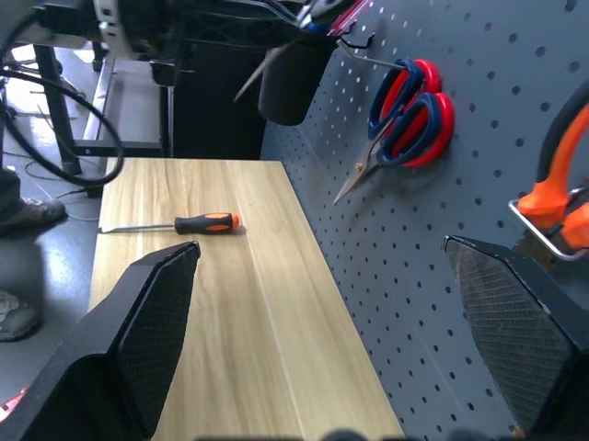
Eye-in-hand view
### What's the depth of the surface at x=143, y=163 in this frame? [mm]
575 millimeters, roughly.

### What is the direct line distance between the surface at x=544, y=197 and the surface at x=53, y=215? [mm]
The distance is about 1516 millimeters.

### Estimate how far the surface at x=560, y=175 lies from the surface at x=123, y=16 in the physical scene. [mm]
Around 245 millimeters.

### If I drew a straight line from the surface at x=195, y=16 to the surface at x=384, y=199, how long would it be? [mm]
It comes to 232 millimeters.

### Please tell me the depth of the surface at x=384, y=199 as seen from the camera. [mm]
I'd say 360 millimeters.

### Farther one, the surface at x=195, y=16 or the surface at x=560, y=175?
The surface at x=195, y=16, I'd say.

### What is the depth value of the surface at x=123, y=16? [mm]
Roughly 202 millimeters from the viewpoint.

